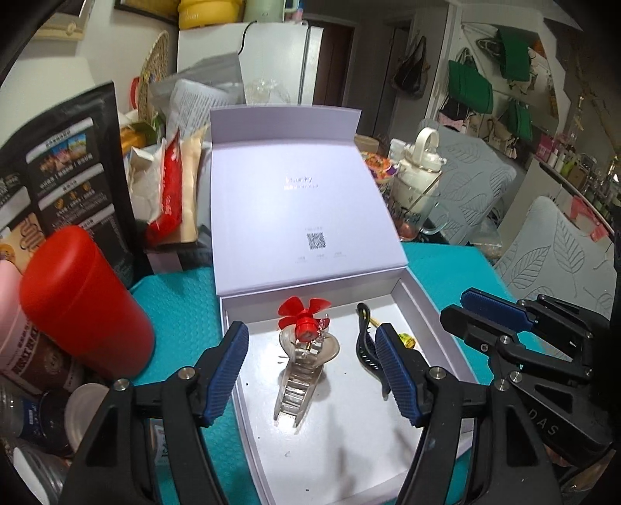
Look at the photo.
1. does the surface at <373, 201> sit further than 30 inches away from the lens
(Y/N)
N
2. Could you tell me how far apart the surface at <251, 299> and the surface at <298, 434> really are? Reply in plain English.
The distance from the surface at <251, 299> to the surface at <298, 434> is 5.6 inches.
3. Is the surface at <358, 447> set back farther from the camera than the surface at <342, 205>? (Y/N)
N
